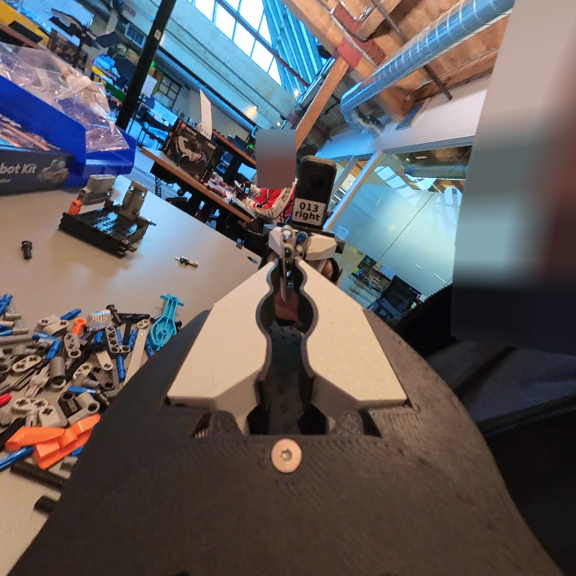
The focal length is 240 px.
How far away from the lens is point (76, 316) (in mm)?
215

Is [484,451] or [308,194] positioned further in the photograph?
[308,194]

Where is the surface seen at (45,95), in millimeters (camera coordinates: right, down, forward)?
(-413, -328, 411)

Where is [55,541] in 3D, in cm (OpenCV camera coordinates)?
(-4.0, 4.4, 4.2)

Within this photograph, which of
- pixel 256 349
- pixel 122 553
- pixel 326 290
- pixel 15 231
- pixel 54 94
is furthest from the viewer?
pixel 54 94

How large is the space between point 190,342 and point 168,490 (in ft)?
0.137

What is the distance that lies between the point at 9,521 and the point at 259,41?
23.107ft

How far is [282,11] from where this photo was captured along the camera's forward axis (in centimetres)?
433.9

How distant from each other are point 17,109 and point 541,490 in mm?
690

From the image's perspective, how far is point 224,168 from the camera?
415.7 centimetres

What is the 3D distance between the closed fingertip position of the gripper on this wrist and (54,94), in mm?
562

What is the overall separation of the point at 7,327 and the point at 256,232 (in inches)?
72.59

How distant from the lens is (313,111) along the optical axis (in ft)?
11.794

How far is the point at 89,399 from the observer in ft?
0.520

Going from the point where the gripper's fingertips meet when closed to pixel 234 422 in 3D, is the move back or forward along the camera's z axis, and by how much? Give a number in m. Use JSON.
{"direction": "back", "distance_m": 0.094}

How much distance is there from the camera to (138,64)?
117.1 cm

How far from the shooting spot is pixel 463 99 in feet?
9.064

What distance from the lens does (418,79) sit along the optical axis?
11.492 feet

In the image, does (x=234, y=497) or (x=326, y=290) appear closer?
(x=234, y=497)

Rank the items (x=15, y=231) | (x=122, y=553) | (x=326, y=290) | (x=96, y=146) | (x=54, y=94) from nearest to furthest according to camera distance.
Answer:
(x=122, y=553), (x=326, y=290), (x=15, y=231), (x=54, y=94), (x=96, y=146)

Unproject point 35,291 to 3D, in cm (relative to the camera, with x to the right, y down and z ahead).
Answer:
(-22.1, 0.3, 21.2)

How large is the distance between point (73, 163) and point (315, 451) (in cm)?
52.1

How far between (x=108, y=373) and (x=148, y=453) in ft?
0.579

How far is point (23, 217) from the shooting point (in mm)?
279

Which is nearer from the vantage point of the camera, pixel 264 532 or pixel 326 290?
pixel 264 532

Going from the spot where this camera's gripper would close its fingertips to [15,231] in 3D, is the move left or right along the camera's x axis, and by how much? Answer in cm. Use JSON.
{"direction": "left", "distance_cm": 28.6}

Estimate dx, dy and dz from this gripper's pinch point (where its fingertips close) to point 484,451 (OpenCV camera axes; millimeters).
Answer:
(43, 52, -98)
